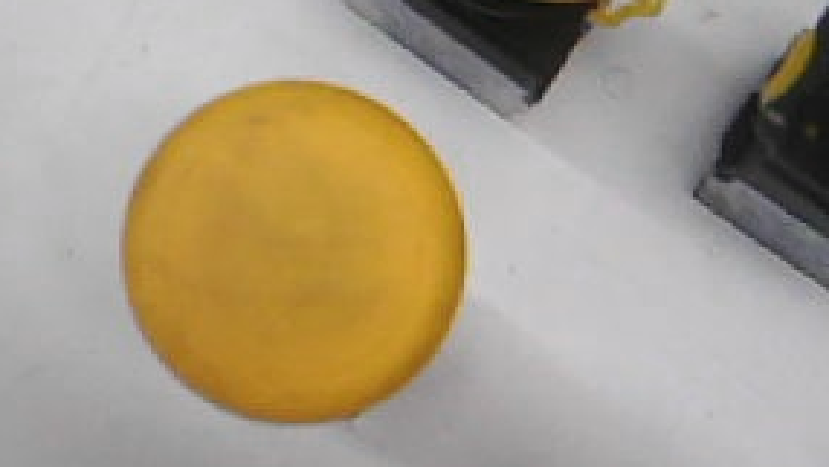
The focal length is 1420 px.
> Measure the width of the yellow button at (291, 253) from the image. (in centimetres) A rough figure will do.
4
